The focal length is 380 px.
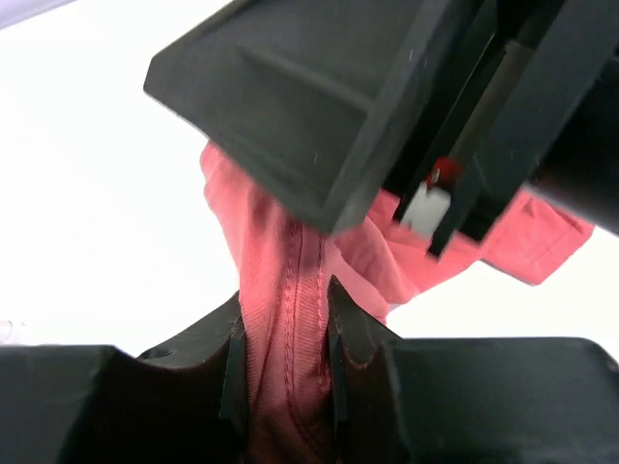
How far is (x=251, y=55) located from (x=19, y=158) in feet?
1.618

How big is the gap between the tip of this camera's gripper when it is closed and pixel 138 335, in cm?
30.7

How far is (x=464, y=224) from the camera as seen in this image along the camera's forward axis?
0.081 m

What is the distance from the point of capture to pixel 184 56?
100mm

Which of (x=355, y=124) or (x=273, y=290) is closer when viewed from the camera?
(x=355, y=124)

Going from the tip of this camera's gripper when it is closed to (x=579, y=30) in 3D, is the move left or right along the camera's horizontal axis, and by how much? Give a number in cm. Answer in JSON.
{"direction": "right", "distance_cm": 4.9}

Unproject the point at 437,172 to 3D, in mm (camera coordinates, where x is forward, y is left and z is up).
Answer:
(91, -30, 14)

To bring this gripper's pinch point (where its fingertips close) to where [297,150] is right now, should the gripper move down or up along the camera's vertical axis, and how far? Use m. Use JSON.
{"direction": "up", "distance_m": 0.037}

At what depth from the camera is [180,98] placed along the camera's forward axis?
10.1 centimetres

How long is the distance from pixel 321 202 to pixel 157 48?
1.669ft

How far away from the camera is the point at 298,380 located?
0.303ft

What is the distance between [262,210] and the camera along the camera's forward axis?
115 mm

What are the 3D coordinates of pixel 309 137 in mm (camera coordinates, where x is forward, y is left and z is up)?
(82, 1, 21)

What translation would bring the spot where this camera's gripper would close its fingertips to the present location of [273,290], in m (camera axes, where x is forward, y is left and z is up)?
(-0.048, 0.004, 0.003)

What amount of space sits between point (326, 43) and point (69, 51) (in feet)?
1.812

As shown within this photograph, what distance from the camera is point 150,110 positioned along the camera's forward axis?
45.9 centimetres

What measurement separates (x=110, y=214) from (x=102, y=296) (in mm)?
92

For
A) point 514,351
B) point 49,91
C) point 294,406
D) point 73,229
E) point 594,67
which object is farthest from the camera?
point 49,91

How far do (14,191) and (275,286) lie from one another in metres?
0.479

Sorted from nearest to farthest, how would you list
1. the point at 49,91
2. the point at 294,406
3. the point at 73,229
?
the point at 294,406 → the point at 73,229 → the point at 49,91

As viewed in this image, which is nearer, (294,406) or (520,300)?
(294,406)

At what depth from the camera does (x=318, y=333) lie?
0.324 feet

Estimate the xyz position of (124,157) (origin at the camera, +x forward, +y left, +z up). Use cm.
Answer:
(44.3, 22.2, 8.9)

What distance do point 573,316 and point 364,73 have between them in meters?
0.404

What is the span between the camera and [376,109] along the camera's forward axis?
0.074 meters

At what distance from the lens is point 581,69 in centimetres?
6.1

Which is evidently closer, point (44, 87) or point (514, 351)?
point (514, 351)
